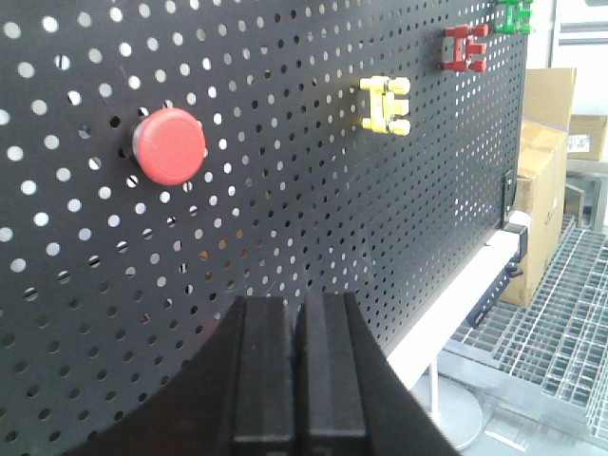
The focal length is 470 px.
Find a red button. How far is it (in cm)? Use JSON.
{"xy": [169, 144], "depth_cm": 23.3}
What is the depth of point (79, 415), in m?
0.25
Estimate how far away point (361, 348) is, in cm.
8.9
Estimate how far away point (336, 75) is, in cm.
36.1
